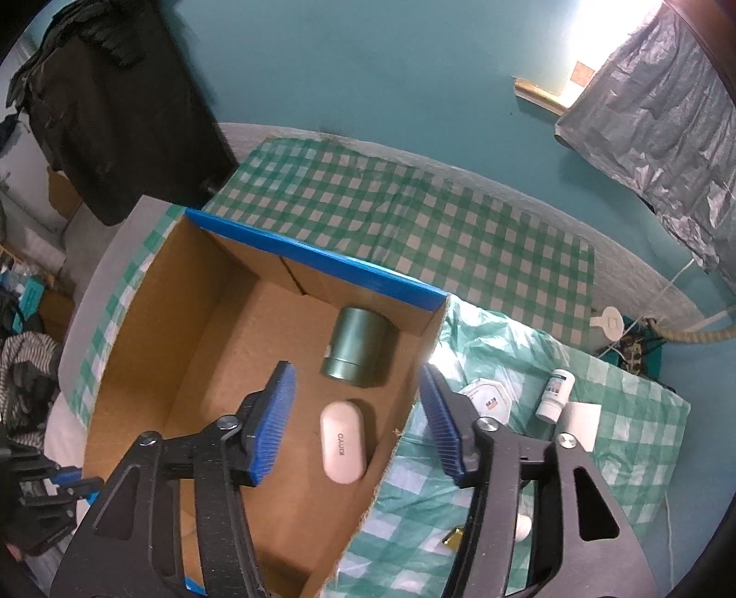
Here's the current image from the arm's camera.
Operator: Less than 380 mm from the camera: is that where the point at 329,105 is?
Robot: No.
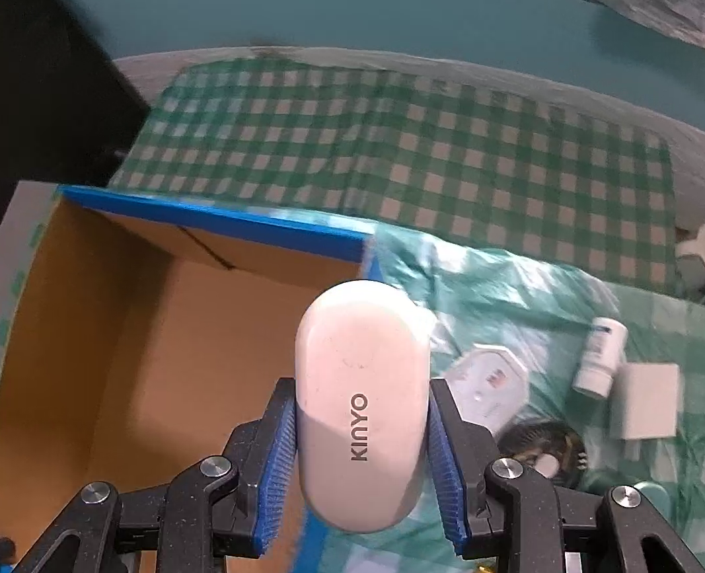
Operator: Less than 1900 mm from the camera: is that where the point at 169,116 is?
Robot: Yes.
